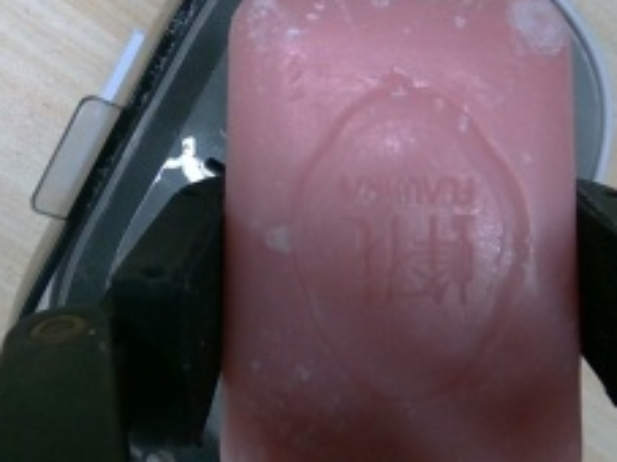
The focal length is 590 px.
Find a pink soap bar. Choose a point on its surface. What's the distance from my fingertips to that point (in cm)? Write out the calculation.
Where the fingertips would meet: pixel (388, 216), depth ~ 11.2 cm
Pink soap bar: pixel (400, 351), depth ~ 7.7 cm
Ahead = object depth - fingertip depth = 7.7 - 11.2 = -3.5 cm
Right of the fingertips ~ -0.1 cm
Down from the fingertips ~ 1.6 cm
Straight-line distance = sqrt(ahead**2 + right**2 + down**2) = sqrt((-3.5)**2 + (-0.1)**2 + 1.6**2) = 3.8 cm
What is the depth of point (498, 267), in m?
0.078
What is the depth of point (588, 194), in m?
0.090
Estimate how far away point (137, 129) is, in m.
0.097
